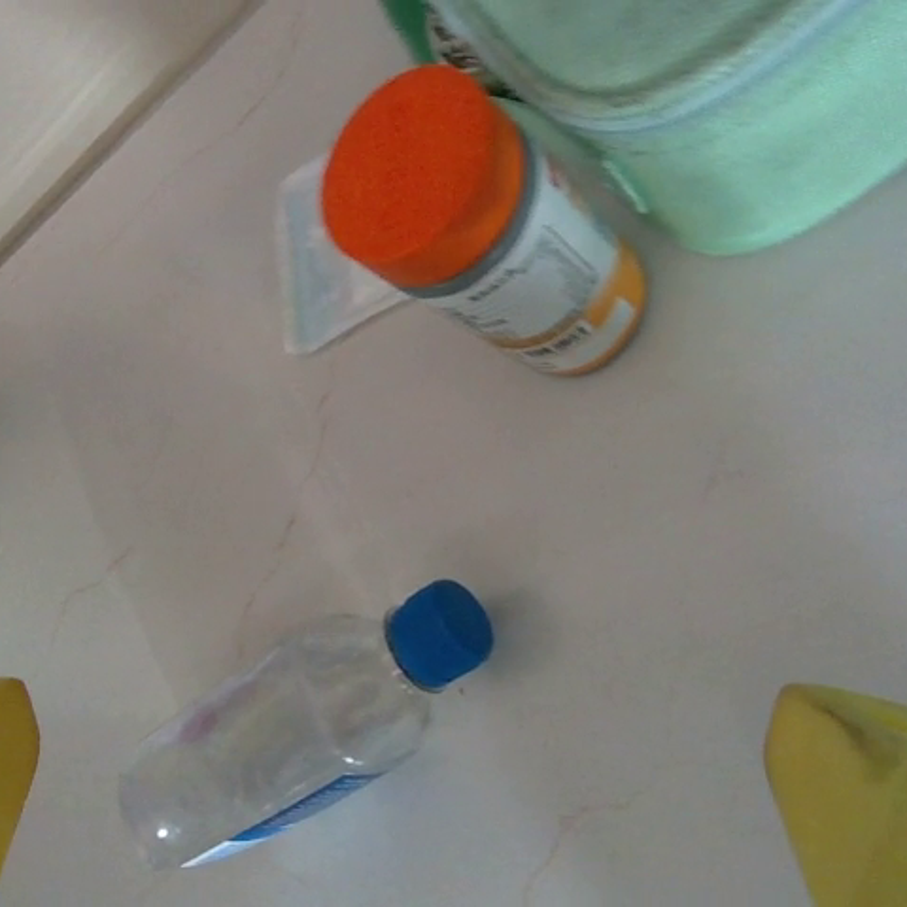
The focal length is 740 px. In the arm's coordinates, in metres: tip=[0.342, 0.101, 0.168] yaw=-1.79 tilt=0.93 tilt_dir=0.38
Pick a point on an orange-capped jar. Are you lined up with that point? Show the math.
Orange-capped jar: at (480, 218)
Where the gripper would land if lowered vertically: (725, 682)
Gap right in the picture: about -0.018 m
Gap up in the picture: about 0.107 m
Picture right, in the arm's axes = (cos(yaw), sin(yaw)) = (cos(-1.79), sin(-1.79)) = (-0.217, -0.976)
Picture up, in the arm's axes = (-sin(yaw), cos(yaw)) = (0.976, -0.217)
Move = gap right * picture right + gap up * picture up = -0.018 * (-0.217, -0.976) + 0.107 * (0.976, -0.217) = (0.108, -0.006) m
New position = tip + move = (0.342, 0.101) + (0.108, -0.006) = (0.450, 0.095) m
Length of the move = sqrt(0.108^2 + (-0.006)^2) = 0.108 m
Lined up (within 0.02 m)? 0.108 >= 0.02, so no
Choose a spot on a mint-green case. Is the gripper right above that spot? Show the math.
Mint-green case: at (700, 116)
Where the gripper would land if lowered vertically: (725, 682)
Gap right in the picture: about 0.029 m (measured in the arm's xy plane; from this camera angle, the point appears left of the landing spot)
Gap up in the picture: about 0.122 m
Picture right, in the arm's axes = (cos(yaw), sin(yaw)) = (cos(-1.79), sin(-1.79)) = (-0.217, -0.976)
Picture up, in the arm's axes = (-sin(yaw), cos(yaw)) = (0.976, -0.217)
Move = gap right * picture right + gap up * picture up = 0.029 * (-0.217, -0.976) + 0.122 * (0.976, -0.217) = (0.113, -0.055) m
New position = tip + move = (0.342, 0.101) + (0.113, -0.055) = (0.455, 0.046) m
Length of the move = sqrt(0.113^2 + (-0.055)^2) = 0.126 m
Lined up (within 0.02 m)? 0.126 >= 0.02, so no
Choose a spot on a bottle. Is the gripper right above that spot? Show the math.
Bottle: at (291, 730)
Where the gripper would land if lowered vertically: (725, 682)
Gap right in the picture: about -0.127 m
Gap up in the picture: about -0.017 m
Picture right, in the arm's axes = (cos(yaw), sin(yaw)) = (cos(-1.79), sin(-1.79)) = (-0.217, -0.976)
Picture up, in the arm's axes = (-sin(yaw), cos(yaw)) = (0.976, -0.217)
Move = gap right * picture right + gap up * picture up = -0.127 * (-0.217, -0.976) + (-0.017) * (0.976, -0.217) = (0.011, 0.128) m
New position = tip + move = (0.342, 0.101) + (0.011, 0.128) = (0.353, 0.229) m
Length of the move = sqrt(0.011^2 + 0.128^2) = 0.128 m
Lined up (within 0.02 m)? 0.128 >= 0.02, so no
